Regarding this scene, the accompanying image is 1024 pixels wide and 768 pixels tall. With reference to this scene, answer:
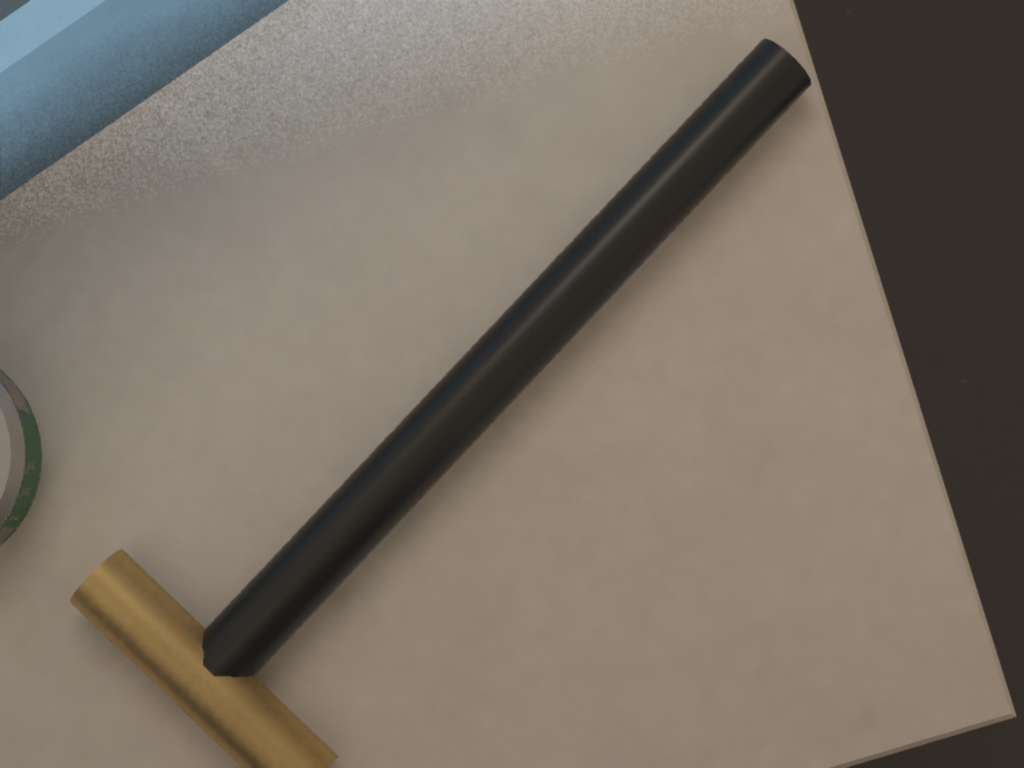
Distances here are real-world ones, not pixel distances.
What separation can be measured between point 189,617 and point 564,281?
18.3 centimetres

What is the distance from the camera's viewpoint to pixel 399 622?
768mm

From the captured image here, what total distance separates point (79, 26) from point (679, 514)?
0.28 meters

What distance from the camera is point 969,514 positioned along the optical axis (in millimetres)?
1390

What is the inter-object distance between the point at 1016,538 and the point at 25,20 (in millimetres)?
904

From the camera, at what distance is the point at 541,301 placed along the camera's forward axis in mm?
752

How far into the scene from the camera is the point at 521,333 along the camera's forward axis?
751 mm

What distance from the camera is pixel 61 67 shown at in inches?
27.35

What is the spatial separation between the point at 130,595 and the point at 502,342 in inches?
6.38

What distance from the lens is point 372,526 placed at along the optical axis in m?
0.75

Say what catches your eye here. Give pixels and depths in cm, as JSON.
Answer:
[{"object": "hammer", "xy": [423, 441], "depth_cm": 74.8}]

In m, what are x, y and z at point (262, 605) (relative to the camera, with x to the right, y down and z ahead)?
(-0.090, 0.080, 0.744)

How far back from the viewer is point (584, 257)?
2.470 ft

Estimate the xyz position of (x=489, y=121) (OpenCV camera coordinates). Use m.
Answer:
(-0.009, -0.099, 0.782)

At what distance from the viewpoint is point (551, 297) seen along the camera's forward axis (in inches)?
29.59
